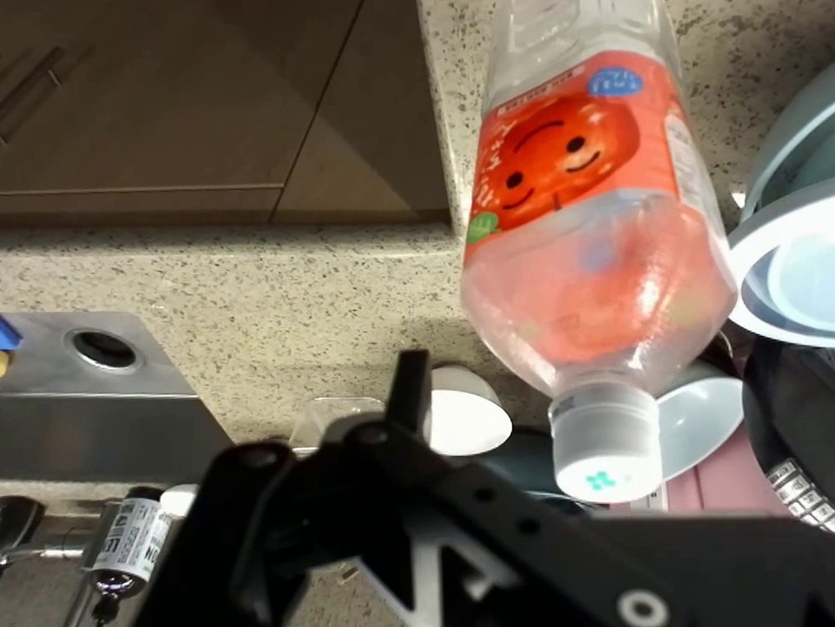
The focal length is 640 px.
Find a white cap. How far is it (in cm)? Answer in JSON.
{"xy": [607, 444], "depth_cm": 17.4}
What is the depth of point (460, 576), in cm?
10.0
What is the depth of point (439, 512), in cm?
8.9
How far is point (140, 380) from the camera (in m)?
1.02
